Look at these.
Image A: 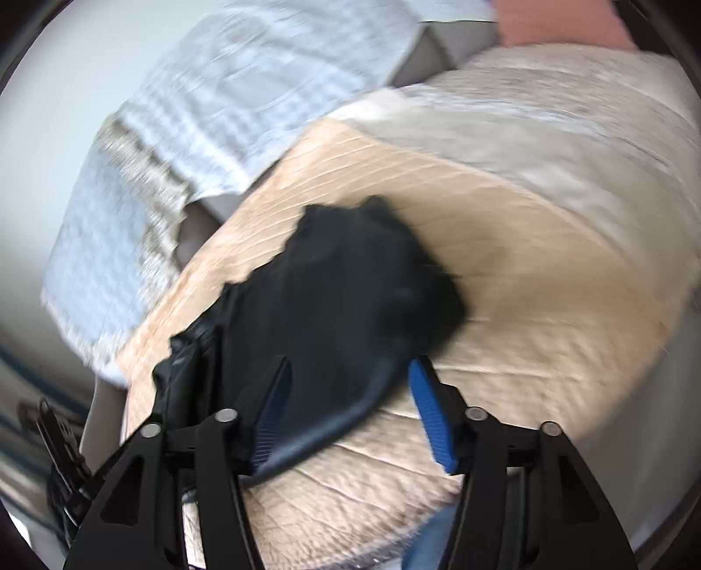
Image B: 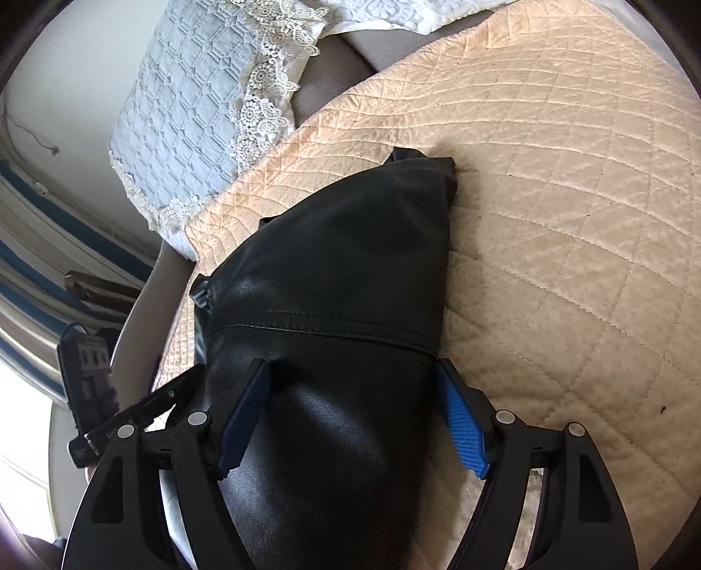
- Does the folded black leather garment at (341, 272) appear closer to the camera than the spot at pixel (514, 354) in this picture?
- No
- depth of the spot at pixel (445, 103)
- Around 20.5 cm
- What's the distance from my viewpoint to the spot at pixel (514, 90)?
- Around 14.3 cm
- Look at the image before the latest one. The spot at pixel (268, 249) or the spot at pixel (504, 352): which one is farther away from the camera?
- The spot at pixel (268, 249)
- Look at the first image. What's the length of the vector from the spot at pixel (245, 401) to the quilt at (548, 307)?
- Around 15.1 cm
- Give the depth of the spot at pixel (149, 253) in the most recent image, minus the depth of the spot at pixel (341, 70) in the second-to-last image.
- 75.8 cm
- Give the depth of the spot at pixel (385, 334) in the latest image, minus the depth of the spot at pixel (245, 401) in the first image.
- 2.6 cm
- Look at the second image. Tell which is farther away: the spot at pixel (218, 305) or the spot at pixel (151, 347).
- The spot at pixel (151, 347)
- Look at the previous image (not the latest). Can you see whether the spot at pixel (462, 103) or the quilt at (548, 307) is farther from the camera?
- The spot at pixel (462, 103)
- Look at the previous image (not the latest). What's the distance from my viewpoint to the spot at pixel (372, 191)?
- Around 29.1 cm
